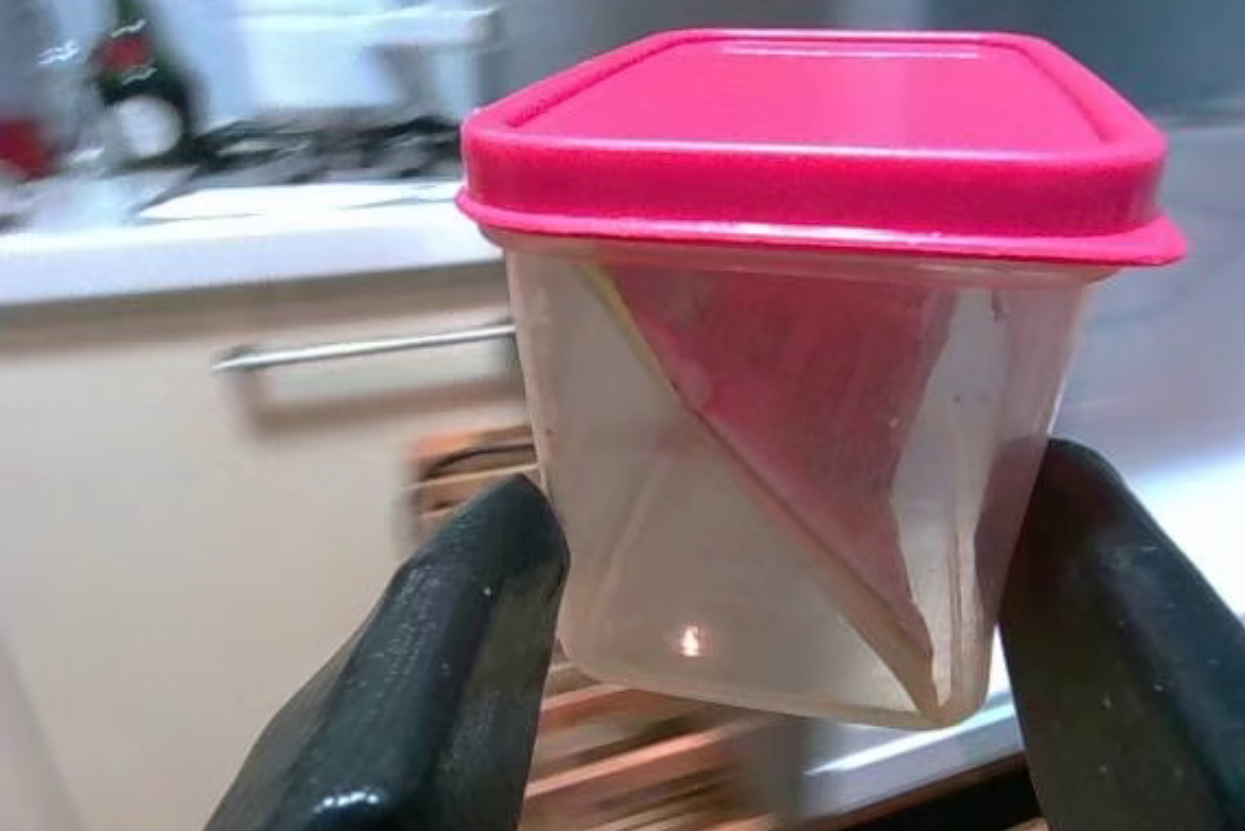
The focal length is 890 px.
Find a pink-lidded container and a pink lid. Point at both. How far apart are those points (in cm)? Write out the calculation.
Pink-lidded container: at (807, 256), depth ≈ 7.1 cm
Pink lid: at (637, 147), depth ≈ 7.0 cm
Gap across the image ≈ 1.6 cm
Depth gap = 7.1 - 7.0 = 0.1 cm
Distance = √(gap across the image² + depth gap²) = √(1.6² + 0.1²) = 1.6 cm
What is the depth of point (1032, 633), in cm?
8.9
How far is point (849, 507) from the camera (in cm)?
9.5
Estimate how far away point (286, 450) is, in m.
0.637
